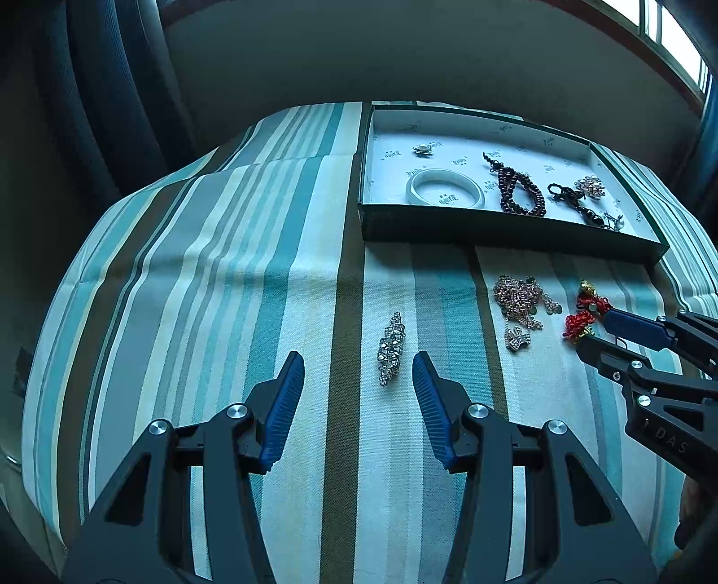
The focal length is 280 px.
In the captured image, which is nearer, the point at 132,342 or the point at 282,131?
the point at 132,342

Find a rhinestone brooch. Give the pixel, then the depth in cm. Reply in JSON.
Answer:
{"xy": [390, 349], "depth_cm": 14.6}

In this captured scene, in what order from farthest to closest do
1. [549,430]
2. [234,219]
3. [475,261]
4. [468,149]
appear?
[468,149], [234,219], [475,261], [549,430]

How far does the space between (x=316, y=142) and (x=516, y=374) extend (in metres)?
0.350

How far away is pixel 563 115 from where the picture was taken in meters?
0.532

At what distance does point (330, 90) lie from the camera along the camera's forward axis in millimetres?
585

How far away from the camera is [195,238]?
8.58 inches

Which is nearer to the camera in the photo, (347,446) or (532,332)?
(347,446)

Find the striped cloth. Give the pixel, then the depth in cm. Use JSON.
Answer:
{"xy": [202, 269], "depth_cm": 19.4}

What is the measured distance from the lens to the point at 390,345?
14.8 centimetres

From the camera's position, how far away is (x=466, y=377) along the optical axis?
0.140m

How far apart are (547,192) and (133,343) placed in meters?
0.411

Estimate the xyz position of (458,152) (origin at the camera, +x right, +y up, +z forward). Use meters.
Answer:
(0.113, 0.156, 0.271)

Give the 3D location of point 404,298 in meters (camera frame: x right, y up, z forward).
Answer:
(0.028, -0.004, 0.172)

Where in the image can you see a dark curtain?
(111, 89)

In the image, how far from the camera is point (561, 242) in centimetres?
17.4

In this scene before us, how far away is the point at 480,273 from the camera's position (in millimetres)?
179

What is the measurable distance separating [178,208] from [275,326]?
0.206 meters

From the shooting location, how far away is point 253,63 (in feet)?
1.632

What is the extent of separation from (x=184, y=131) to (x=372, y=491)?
2.822ft
